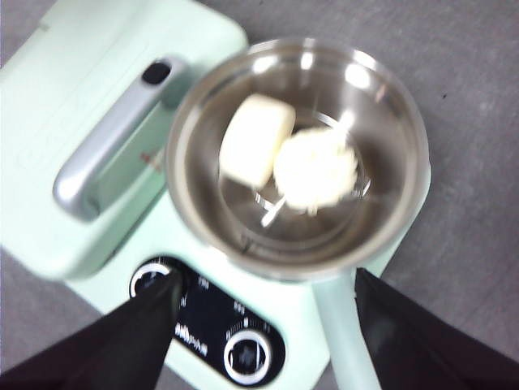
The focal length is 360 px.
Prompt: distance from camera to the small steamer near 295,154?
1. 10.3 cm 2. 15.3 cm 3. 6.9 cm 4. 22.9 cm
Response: 4. 22.9 cm

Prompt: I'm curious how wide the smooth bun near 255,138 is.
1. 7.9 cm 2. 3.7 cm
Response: 2. 3.7 cm

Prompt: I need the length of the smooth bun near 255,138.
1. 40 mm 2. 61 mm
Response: 2. 61 mm

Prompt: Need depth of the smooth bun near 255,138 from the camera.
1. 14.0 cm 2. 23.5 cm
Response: 2. 23.5 cm

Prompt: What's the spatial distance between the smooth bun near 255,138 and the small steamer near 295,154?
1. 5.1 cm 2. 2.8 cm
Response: 2. 2.8 cm

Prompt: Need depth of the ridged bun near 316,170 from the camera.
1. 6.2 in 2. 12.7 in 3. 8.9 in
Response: 3. 8.9 in

